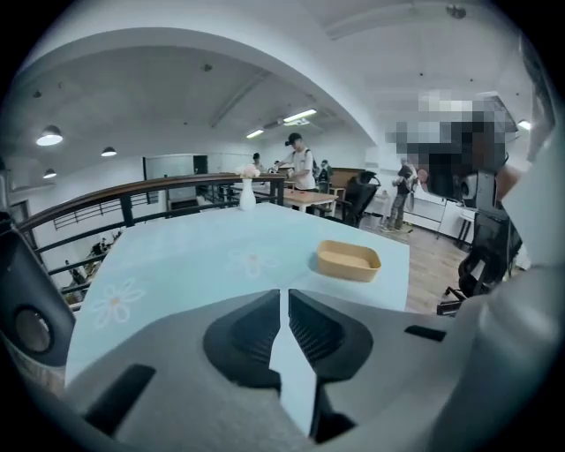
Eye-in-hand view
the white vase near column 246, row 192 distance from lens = 796 mm
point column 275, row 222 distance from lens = 656 mm
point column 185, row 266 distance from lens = 307 mm
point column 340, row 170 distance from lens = 4230 mm
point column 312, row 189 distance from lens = 2244 mm
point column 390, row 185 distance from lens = 3138 mm
